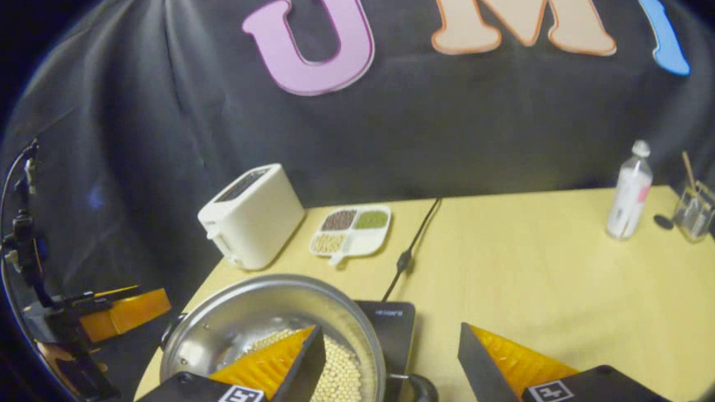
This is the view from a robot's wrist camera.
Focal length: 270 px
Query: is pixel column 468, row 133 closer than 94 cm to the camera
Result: Yes
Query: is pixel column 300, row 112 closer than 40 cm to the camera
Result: No
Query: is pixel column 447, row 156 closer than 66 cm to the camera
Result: Yes
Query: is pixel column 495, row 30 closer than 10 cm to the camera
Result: No
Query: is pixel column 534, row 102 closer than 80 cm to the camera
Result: Yes
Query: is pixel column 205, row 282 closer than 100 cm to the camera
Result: Yes
